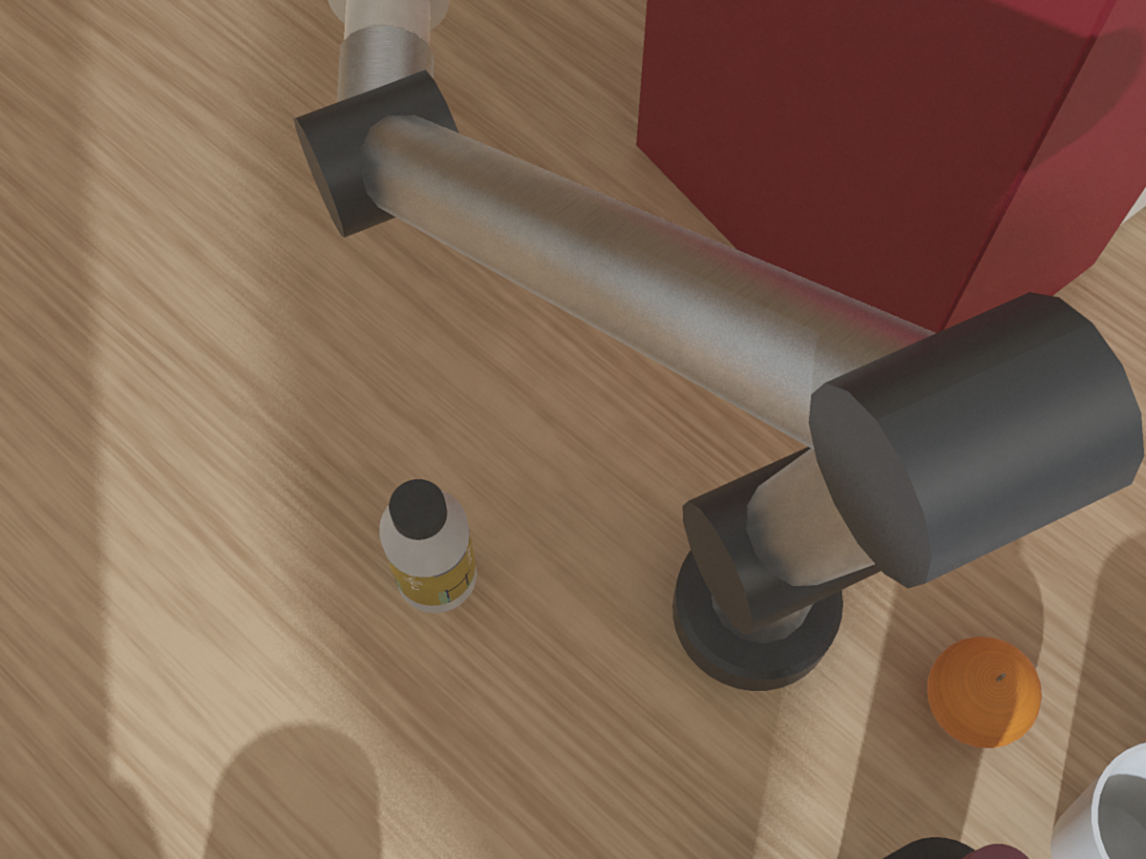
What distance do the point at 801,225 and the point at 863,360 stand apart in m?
0.381

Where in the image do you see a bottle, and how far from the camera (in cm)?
(428, 546), 73.1 cm

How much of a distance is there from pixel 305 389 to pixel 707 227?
29.2 centimetres

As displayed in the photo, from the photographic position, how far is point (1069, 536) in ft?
2.744

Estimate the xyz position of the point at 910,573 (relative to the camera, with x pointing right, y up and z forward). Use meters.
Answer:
(0.110, -0.047, 0.444)

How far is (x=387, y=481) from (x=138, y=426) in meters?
0.165

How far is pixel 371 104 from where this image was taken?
30.19 inches

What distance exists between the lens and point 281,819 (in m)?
0.765

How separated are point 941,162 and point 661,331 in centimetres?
21.8

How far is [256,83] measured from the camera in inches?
38.47

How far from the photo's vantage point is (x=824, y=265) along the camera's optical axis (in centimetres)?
83.4

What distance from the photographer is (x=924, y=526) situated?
41.8 cm

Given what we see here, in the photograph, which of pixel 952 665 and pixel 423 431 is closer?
pixel 952 665

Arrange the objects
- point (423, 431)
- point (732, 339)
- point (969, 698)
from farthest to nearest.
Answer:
1. point (423, 431)
2. point (969, 698)
3. point (732, 339)

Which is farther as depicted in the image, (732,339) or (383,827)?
(383,827)

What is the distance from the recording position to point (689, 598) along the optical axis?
0.783 metres

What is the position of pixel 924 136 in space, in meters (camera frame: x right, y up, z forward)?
(0.175, 0.145, 0.674)

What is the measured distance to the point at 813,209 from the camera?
2.643 ft
